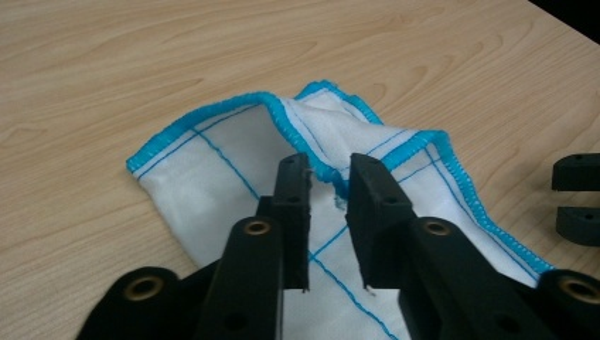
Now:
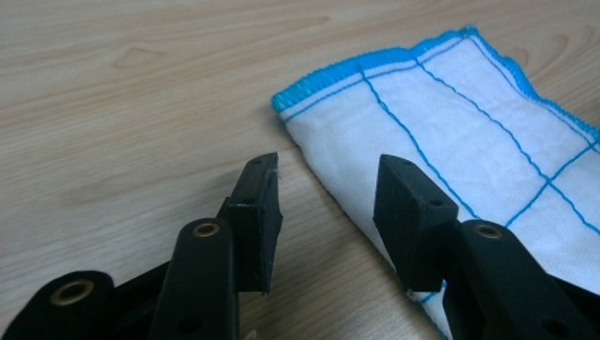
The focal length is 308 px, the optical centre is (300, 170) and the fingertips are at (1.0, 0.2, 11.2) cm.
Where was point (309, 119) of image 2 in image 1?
[153, 177]
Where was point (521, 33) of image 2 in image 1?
[383, 69]
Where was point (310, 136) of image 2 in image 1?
[156, 190]
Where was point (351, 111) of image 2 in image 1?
[189, 164]
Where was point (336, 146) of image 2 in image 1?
[178, 196]
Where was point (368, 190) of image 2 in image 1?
[203, 231]
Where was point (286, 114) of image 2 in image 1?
[136, 174]
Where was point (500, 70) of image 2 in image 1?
[345, 107]
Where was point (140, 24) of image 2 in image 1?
[28, 107]
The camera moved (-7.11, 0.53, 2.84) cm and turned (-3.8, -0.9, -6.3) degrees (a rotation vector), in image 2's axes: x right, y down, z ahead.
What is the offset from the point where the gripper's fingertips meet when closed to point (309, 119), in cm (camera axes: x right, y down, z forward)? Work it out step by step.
Match in image 1: (153, 177)
Lens distortion: small
Corrected for the turn = (153, 177) rotated by (3.8, 0.9, 6.3) degrees = (160, 141)
Parallax in x = 160 − 309 = -149 px
Pixels from centre = 160 − 300 = -140 px
Depth = (focal length × move right − pixels from centre × move ahead) ÷ parallax = (308 × (-7.11) − (-140) × 2.84) ÷ (-149) = (-2189.88 − (-397.6)) ÷ (-149) = -1792.28 ÷ (-149) = 12.0 cm
Right of the camera = (x − centre x) × depth ÷ focal length = (309 − 300) × 12.0 ÷ 308 = 0.4 cm
Down from the camera = (y − centre y) × depth ÷ focal length = (119 − 170) × 12.0 ÷ 308 = -2.0 cm
Offset = (right, down, depth) − fingertips = (0.4, -2.0, 12.0) − (1.0, 0.2, 11.2) = (-0.6, -2.2, 0.8) cm
If I closed now, would that point be between the fingertips? no
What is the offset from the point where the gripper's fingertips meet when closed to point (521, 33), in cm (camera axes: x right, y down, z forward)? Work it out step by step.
Match in image 1: (383, 69)
Lens distortion: small
Corrected for the turn = (383, 69) rotated by (3.8, 0.9, 6.3) degrees = (402, 56)
Parallax in x = 402 − 521 = -119 px
Pixels from centre = 402 − 300 = 102 px
Depth = (focal length × move right − pixels from centre × move ahead) ÷ parallax = (308 × (-7.11) − 102 × 2.84) ÷ (-119) = (-2189.88 − 289.68) ÷ (-119) = -2479.56 ÷ (-119) = 20.8 cm
Right of the camera ≈ 15.1 cm
Down from the camera ≈ -9.4 cm
Offset = (right, down, depth) − fingertips = (15.1, -9.4, 20.8) − (1.0, 0.2, 11.2) = (14.1, -9.6, 9.6) cm
If I closed now, would that point be between the fingertips? no
